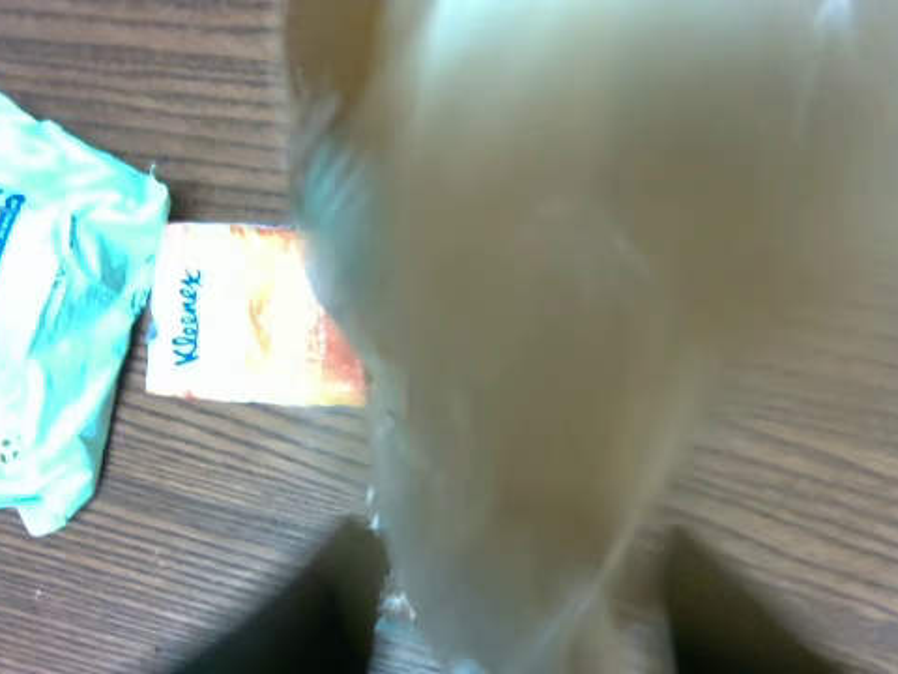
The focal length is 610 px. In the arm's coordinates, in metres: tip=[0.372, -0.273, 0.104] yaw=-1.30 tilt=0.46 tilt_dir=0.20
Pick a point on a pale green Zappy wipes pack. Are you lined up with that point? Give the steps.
Pale green Zappy wipes pack: pixel (42, 214)
Where the gripper would land: (503, 441)
Gap right in the image ≈ -0.130 m
Gap up in the image ≈ 0.068 m
Image right, in the arm's axes = (cos(yaw), sin(yaw)) = (cos(-1.30), sin(-1.30)) = (0.267, -0.964)
Image up, in the arm's axes = (-sin(yaw), cos(yaw)) = (0.964, 0.267)
Move = gap right * image right + gap up * image up = -0.130 * (0.267, -0.964) + 0.068 * (0.964, 0.267) = (0.031, 0.143) m
Goal = tip + move = (0.372, -0.273) + (0.031, 0.143) = (0.403, -0.130) m
Length of the move = sqrt(0.031^2 + 0.143^2) = 0.146 m
Lined up (within 0.02 m)? 0.146 >= 0.02, so no
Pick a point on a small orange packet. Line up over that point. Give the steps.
Small orange packet: pixel (246, 337)
Where the gripper would land: (503, 441)
Gap right in the image ≈ -0.075 m
Gap up in the image ≈ 0.034 m
Image right, in the arm's axes = (cos(yaw), sin(yaw)) = (cos(-1.30), sin(-1.30)) = (0.267, -0.964)
Image up, in the arm's axes = (-sin(yaw), cos(yaw)) = (0.964, 0.267)
Move = gap right * image right + gap up * image up = -0.075 * (0.267, -0.964) + 0.034 * (0.964, 0.267) = (0.013, 0.081) m
Goal = tip + move = (0.372, -0.273) + (0.013, 0.081) = (0.385, -0.192) m
Length of the move = sqrt(0.013^2 + 0.081^2) = 0.082 m
Lined up to begin with (within 0.02 m)? 0.082 >= 0.02, so no
